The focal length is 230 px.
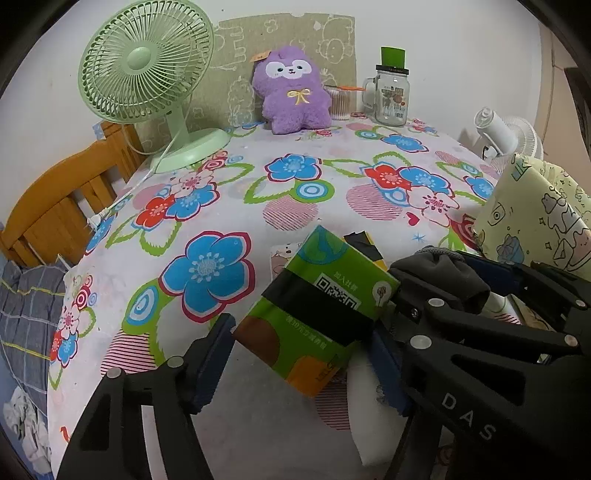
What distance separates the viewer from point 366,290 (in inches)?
4.07

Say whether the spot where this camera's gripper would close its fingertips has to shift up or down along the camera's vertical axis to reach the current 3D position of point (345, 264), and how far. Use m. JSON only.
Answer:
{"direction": "up", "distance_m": 0.032}

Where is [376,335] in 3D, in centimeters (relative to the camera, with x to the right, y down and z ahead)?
(3.5, 3.5, 9.4)

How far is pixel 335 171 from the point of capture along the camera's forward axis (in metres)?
0.267

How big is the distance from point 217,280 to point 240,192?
0.126 m

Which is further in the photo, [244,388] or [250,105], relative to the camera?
[250,105]

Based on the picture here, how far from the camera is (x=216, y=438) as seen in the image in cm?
9.5

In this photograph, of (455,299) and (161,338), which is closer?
(455,299)

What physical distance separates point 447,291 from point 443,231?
0.388 feet

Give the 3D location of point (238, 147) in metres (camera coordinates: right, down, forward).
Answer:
(-0.103, -0.193, 0.355)

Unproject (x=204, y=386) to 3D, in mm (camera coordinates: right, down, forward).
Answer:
(-34, 46, 68)

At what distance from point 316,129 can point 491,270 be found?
39.6 centimetres

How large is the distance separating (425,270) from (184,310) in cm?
16.5

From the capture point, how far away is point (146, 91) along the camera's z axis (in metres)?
0.198

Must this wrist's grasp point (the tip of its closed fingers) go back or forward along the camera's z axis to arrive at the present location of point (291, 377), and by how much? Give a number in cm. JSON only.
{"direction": "back", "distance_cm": 3.1}

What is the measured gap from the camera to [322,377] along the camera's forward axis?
9.9cm

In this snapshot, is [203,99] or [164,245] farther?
[203,99]

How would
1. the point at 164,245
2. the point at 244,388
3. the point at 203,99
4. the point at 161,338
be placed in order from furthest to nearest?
the point at 203,99
the point at 164,245
the point at 161,338
the point at 244,388

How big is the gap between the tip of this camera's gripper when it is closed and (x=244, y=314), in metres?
0.042

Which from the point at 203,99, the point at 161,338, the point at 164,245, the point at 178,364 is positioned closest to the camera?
the point at 178,364

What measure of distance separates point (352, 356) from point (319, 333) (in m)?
0.024

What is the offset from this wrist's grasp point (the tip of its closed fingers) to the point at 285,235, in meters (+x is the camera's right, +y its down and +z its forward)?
(-0.010, -0.054, 0.067)

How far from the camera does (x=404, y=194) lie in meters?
0.229

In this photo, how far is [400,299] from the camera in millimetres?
101

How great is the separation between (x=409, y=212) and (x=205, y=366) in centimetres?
21.7

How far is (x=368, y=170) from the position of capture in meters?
0.266

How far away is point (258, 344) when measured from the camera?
10.3 centimetres
